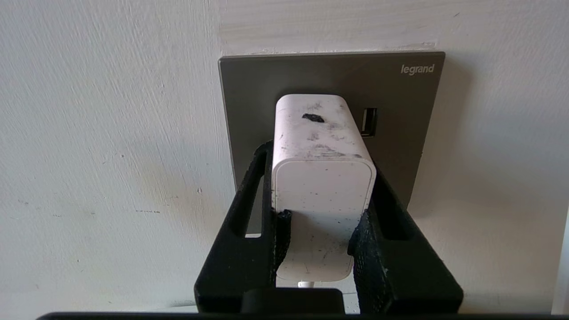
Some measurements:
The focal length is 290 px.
Is the white adapter at (322,177) less than 8 inches out from the lens?
Yes.
Calculate the distance from the white adapter at (322,177) to the dark grey wall socket at (331,76).
2 inches.
Is it the dark grey wall socket at (331,76) or the point at (250,253) that's closer to the camera?
The point at (250,253).
